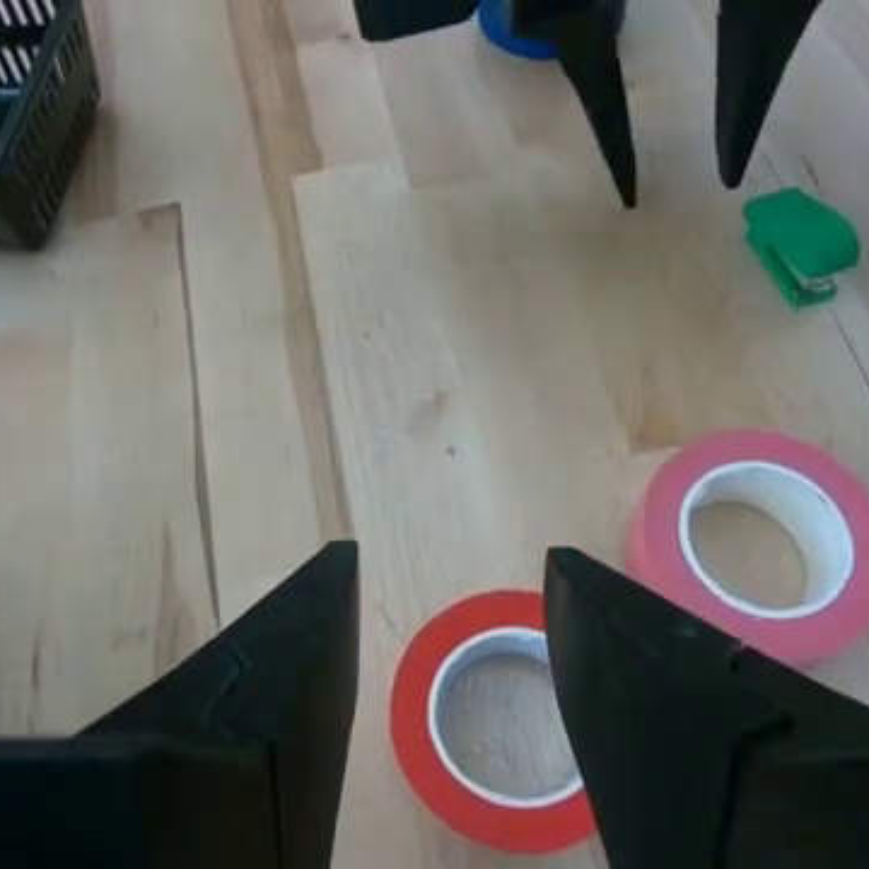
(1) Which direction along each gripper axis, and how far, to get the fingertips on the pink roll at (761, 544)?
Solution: Right by 9.8 centimetres; down by 4.8 centimetres; forward by 10.3 centimetres.
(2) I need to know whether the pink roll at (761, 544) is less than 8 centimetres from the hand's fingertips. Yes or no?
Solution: No.
